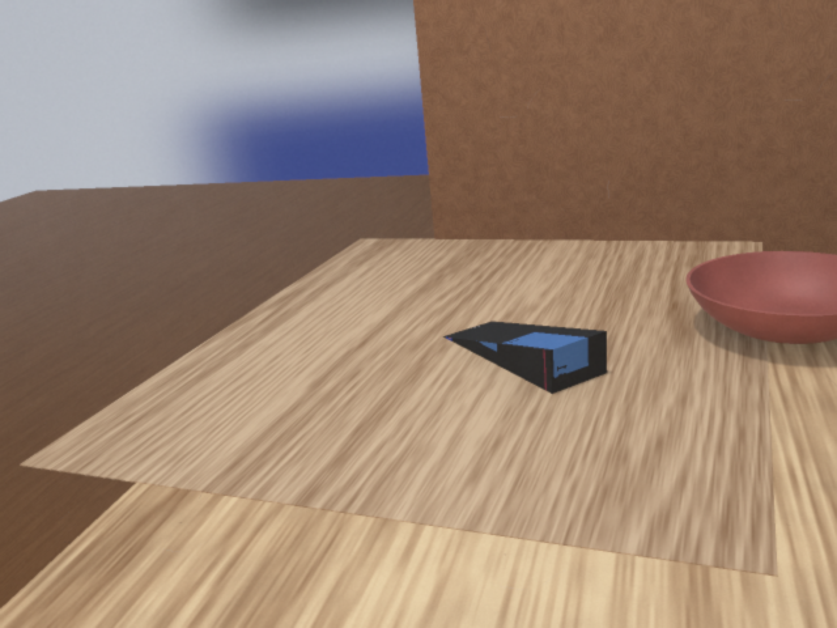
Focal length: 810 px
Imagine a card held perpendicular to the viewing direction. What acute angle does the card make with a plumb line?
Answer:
20 deg.
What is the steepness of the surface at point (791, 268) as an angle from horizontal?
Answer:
55 deg.
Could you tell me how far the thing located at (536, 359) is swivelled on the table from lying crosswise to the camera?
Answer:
59 deg.
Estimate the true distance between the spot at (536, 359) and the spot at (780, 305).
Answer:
22.4 cm.
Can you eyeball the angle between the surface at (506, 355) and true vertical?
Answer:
0 deg.
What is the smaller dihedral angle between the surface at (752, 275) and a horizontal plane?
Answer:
51 deg.
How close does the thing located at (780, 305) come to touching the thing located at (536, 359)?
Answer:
8.1 cm.
